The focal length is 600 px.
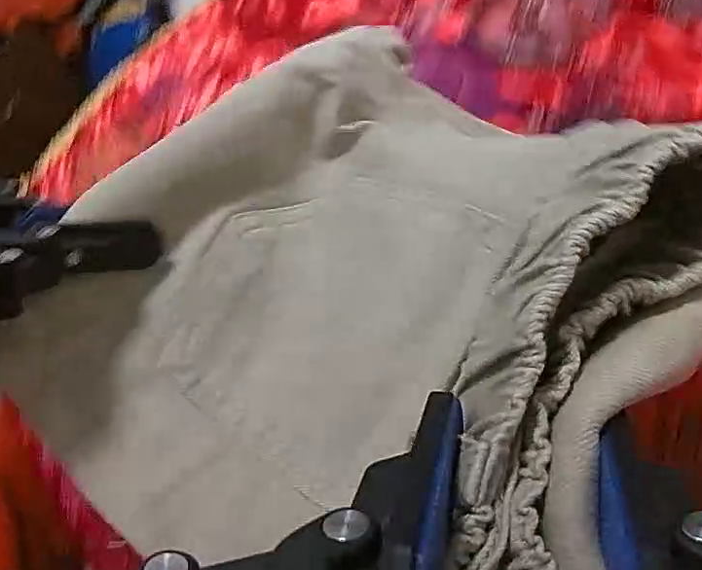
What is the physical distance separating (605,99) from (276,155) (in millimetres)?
219

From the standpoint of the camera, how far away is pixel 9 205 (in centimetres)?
21.2

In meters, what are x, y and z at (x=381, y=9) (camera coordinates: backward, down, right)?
(-0.528, -0.259, 0.017)

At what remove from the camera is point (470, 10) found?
460 mm

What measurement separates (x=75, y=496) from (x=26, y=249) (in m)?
0.235

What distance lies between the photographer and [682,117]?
0.312 m

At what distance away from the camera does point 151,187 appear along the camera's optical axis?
23.4 centimetres

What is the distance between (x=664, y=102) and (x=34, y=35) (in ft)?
5.018

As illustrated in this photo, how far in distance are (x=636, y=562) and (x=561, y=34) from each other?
0.413 meters

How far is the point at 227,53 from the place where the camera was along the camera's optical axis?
2.063 feet

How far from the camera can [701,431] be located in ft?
0.700

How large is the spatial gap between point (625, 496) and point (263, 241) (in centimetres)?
18.9

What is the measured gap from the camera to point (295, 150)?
26.6 centimetres

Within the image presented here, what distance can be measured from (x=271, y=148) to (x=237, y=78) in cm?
35.4

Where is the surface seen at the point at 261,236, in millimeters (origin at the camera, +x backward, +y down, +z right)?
(-250, -20, -38)

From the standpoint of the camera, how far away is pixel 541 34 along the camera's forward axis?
0.405m

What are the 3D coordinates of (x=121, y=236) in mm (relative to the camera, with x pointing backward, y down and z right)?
(-212, -16, -87)

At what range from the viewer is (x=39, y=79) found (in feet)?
4.441
